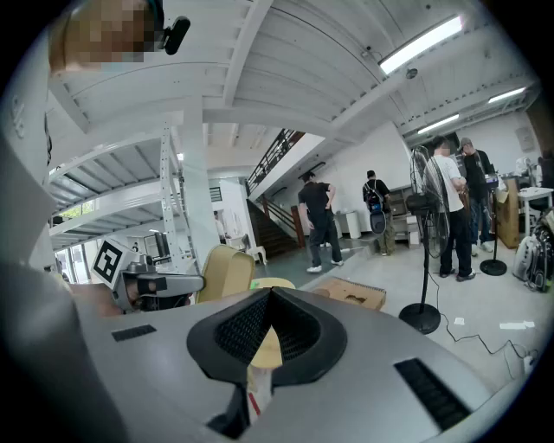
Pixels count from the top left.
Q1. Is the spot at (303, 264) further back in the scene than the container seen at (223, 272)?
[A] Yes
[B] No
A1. [A]

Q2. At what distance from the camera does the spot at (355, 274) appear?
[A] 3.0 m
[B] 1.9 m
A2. [B]

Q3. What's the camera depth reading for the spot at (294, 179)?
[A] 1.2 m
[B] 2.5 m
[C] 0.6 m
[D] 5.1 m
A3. [D]

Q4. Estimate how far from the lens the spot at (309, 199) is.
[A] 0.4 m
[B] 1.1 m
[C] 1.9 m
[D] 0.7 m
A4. [C]

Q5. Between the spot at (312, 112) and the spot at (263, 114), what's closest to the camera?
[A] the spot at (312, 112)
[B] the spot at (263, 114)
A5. [B]

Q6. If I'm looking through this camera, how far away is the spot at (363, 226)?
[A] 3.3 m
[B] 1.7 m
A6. [A]

